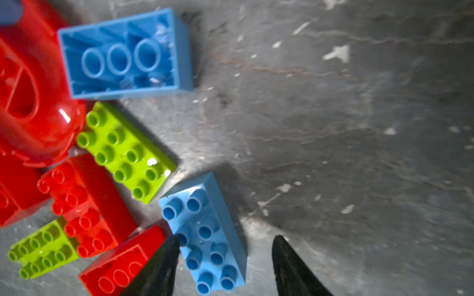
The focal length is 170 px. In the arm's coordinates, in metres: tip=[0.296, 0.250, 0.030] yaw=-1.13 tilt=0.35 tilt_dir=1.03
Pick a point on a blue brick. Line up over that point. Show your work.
Blue brick: at (205, 238)
Spot straight below the gripper: (226, 240)
Gap right in the image ~ -0.011 m
Gap up in the image ~ 0.004 m
Image right, in the arm's axes = (cos(yaw), sin(yaw)) = (cos(-1.13), sin(-1.13)) = (0.427, -0.904)
Image up, in the arm's axes = (-sin(yaw), cos(yaw)) = (0.904, 0.427)
Move = gap right * image right + gap up * image up = -0.011 * (0.427, -0.904) + 0.004 * (0.904, 0.427) = (-0.001, 0.012) m
New position = tip + move = (0.296, 0.250) + (-0.001, 0.012) = (0.295, 0.262) m
Distance to move = sqrt((-0.001)**2 + 0.012**2) = 0.012 m
Already lined up (within 0.02 m)? 0.012 < 0.02, so yes
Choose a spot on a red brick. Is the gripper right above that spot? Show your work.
Red brick: at (123, 266)
Spot straight below the gripper: (226, 240)
Gap right in the image ~ -0.074 m
Gap up in the image ~ -0.031 m
Image right, in the arm's axes = (cos(yaw), sin(yaw)) = (cos(-1.13), sin(-1.13)) = (0.427, -0.904)
Image up, in the arm's axes = (-sin(yaw), cos(yaw)) = (0.904, 0.427)
Move = gap right * image right + gap up * image up = -0.074 * (0.427, -0.904) + (-0.031) * (0.904, 0.427) = (-0.060, 0.054) m
New position = tip + move = (0.296, 0.250) + (-0.060, 0.054) = (0.236, 0.304) m
Distance to move = sqrt((-0.060)**2 + 0.054**2) = 0.081 m
Lined up (within 0.02 m)? 0.081 >= 0.02, so no
